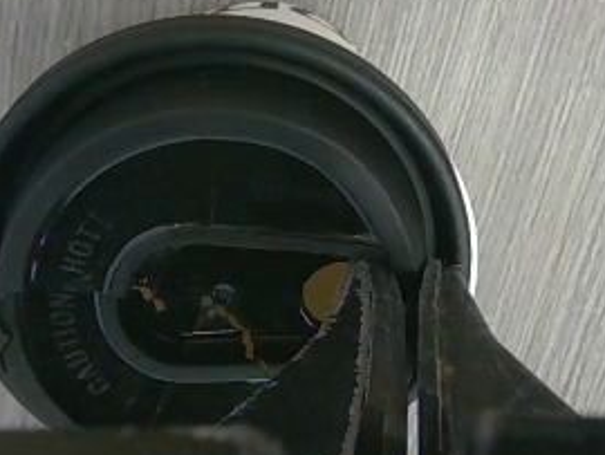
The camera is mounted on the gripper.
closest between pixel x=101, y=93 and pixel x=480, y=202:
Pixel x=101, y=93.
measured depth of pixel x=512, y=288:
11.7 inches.
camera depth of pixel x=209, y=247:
6.0 inches.
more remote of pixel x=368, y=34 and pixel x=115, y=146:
Pixel x=368, y=34.
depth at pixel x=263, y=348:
6.3 inches.
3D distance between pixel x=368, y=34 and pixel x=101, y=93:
5.0 inches.
